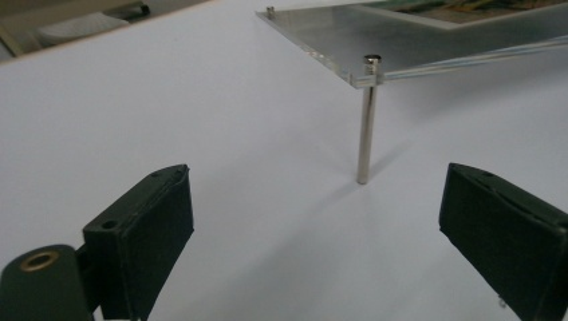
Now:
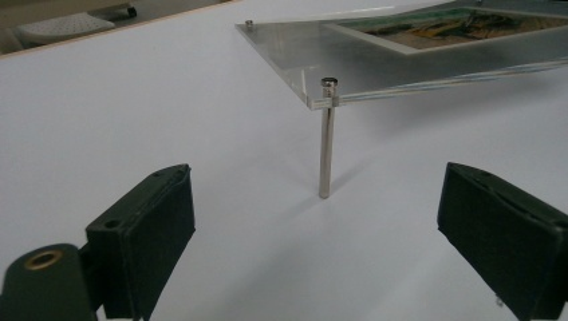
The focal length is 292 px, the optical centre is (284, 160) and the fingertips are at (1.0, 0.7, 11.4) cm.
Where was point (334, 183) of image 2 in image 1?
[373, 168]
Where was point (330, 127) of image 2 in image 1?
[371, 108]
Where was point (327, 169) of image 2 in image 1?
[367, 153]
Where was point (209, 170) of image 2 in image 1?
[234, 160]
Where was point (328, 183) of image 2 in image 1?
[367, 168]
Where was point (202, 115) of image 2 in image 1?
[226, 105]
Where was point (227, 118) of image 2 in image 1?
[253, 106]
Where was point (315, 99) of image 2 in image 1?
[358, 77]
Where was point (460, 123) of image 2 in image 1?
[503, 103]
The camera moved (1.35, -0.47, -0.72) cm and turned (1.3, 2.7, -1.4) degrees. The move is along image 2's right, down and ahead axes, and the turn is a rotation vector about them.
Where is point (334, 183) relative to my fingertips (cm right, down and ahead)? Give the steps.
Match in image 1: (373, 168)
Lens distortion: small
Corrected for the turn = (373, 168) rotated by (-1.3, -2.7, 1.4) degrees = (358, 176)
Parallax in x = 358 − 334 = 24 px
Pixels from centre = 358 − 284 = 74 px
Depth = (focal length × move right − pixels from centre × move ahead) ÷ parallax = (292 × 1.35 − 74 × (-0.72)) ÷ 24 = (394.2 − (-53.28)) ÷ 24 = 447.48 ÷ 24 = 18.6 cm
Right of the camera = (x − centre x) × depth ÷ focal length = (334 − 284) × 18.6 ÷ 292 = 3.2 cm
Down from the camera = (y − centre y) × depth ÷ focal length = (183 − 160) × 18.6 ÷ 292 = 1.5 cm
Offset = (right, down, depth) − fingertips = (3.2, 1.5, 18.6) − (1.0, 0.7, 11.4) = (2.2, 0.8, 7.2) cm
Would the fingertips close on that exact spot? no
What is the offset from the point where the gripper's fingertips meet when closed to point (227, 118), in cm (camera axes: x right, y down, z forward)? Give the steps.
Match in image 1: (253, 106)
Lens distortion: small, but the parallax is too slight for a reliable depth
Estimated depth ≈ 22.2 cm
Right of the camera = (x − centre x) × depth ÷ focal length = (227 − 284) × 22.2 ÷ 292 = -4.3 cm
Down from the camera = (y − centre y) × depth ÷ focal length = (118 − 160) × 22.2 ÷ 292 = -3.2 cm
Offset = (right, down, depth) − fingertips = (-4.3, -3.2, 22.2) − (1.0, 0.7, 11.4) = (-5.3, -3.9, 10.8) cm
Would the fingertips close on that exact spot? no
